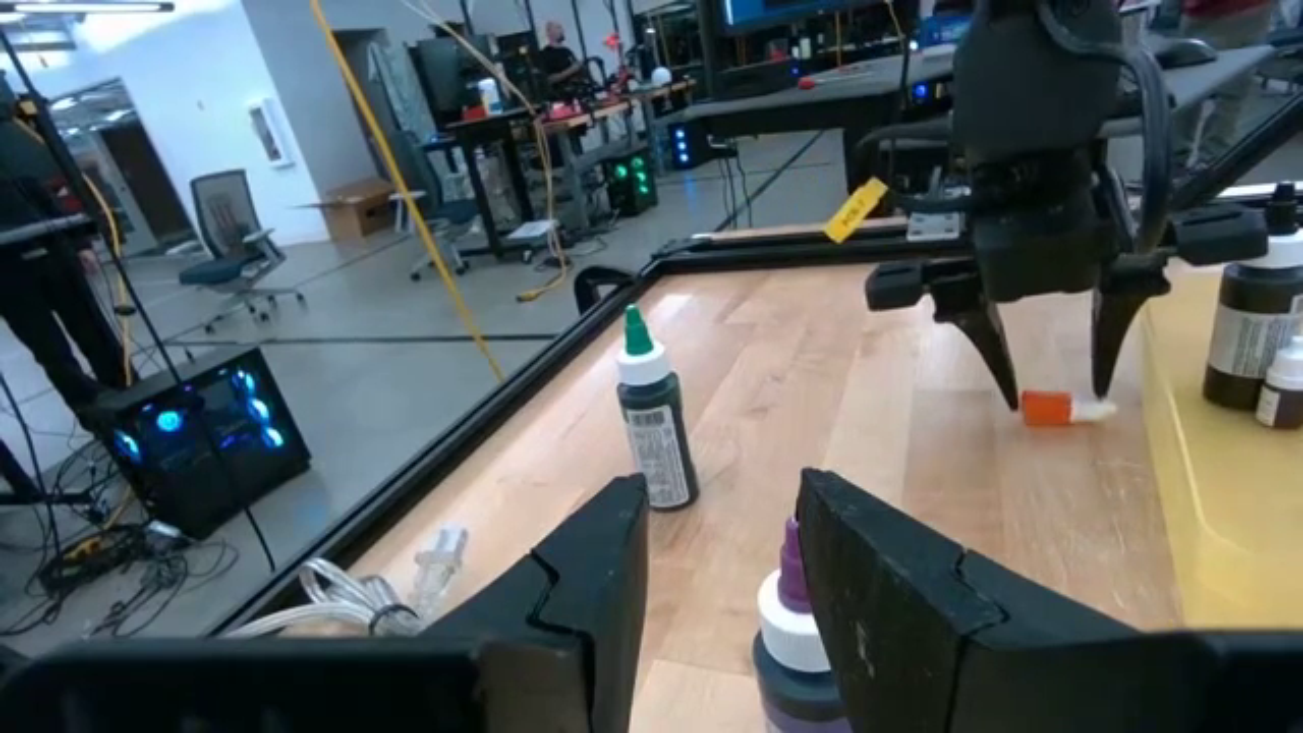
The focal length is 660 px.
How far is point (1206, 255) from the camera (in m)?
0.310
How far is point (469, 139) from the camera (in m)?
3.872
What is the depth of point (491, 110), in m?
3.925
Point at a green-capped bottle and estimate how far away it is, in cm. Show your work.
Location: (652, 416)
Opposite edges: (631, 304), (672, 510)
Size in pixels = √((672 − 631)² + (510 − 304)²) = 210 px
True size ≈ 12.3 cm
Depth = focal length × true size / size in pixels = 660 × 12.3 / 210 = 38.7 cm
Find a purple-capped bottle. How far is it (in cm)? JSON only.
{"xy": [784, 619], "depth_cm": 21.2}
